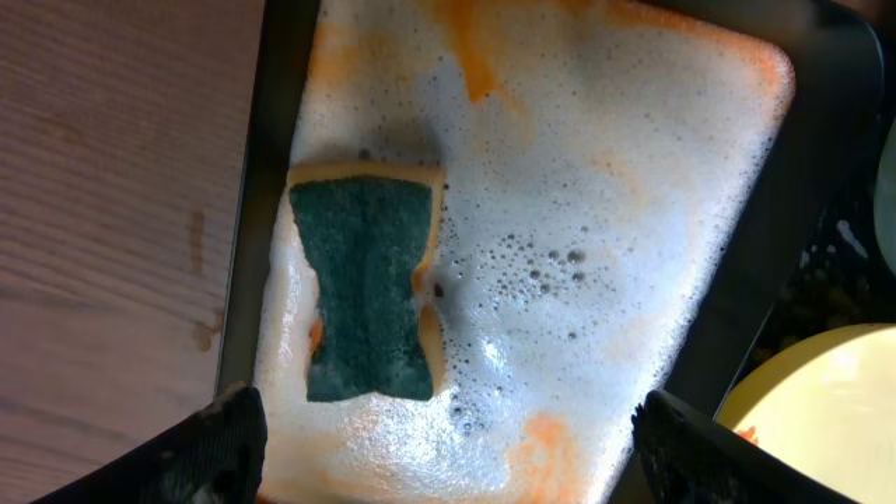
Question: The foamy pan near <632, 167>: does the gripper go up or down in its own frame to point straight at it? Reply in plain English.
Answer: In the gripper's own frame, pointing straight at the foamy pan near <632, 167> requires the gripper to move up.

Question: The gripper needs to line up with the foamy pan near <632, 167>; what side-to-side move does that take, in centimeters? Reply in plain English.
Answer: Measured sideways from the fingers, the position of the foamy pan near <632, 167> is 7.2 cm to the right.

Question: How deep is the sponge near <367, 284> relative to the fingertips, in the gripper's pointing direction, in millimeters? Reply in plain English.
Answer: Only counting the approach direction, the sponge near <367, 284> is forward of the fingertip plane by 75 mm.

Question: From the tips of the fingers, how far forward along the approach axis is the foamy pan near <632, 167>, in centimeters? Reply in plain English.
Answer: In the gripper's forward direction, the gap from the tips to the foamy pan near <632, 167> measures 10.6 cm.

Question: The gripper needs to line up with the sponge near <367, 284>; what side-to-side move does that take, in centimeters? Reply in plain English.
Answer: In the left-right direction, the sponge near <367, 284> is displaced from the claw by 3.0 cm to the left.

